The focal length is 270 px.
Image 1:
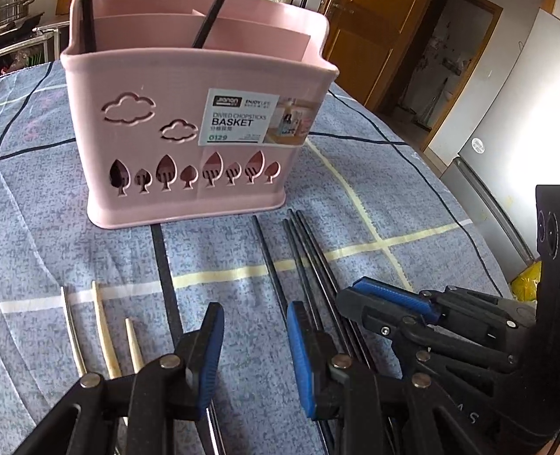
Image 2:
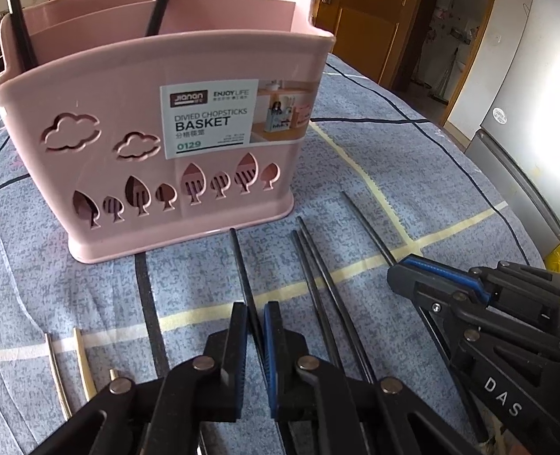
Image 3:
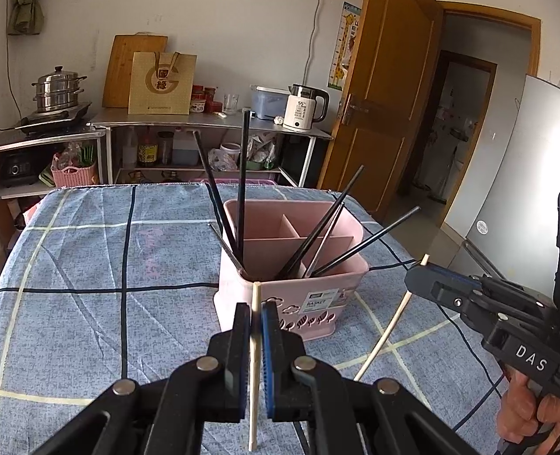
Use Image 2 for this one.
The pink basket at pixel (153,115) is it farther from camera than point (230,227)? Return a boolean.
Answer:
false
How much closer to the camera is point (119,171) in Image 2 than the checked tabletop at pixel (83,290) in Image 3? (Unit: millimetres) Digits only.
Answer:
176
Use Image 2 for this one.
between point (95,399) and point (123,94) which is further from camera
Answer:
point (123,94)
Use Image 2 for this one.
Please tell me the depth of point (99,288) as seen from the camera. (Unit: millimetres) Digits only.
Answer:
114
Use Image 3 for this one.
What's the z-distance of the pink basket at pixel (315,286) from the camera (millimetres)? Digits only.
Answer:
254
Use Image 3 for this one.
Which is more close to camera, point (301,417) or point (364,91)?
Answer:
point (301,417)
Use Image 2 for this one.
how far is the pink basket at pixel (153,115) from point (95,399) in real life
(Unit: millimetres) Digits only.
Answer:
97
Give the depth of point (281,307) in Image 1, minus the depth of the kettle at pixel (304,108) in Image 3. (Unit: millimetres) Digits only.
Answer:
-1073
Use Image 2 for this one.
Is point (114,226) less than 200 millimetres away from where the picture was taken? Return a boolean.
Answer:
true
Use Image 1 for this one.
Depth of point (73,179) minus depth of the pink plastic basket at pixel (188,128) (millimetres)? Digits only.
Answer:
33
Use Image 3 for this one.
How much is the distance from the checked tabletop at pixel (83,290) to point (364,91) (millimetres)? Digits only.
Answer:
1505
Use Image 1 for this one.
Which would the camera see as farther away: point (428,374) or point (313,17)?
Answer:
point (313,17)
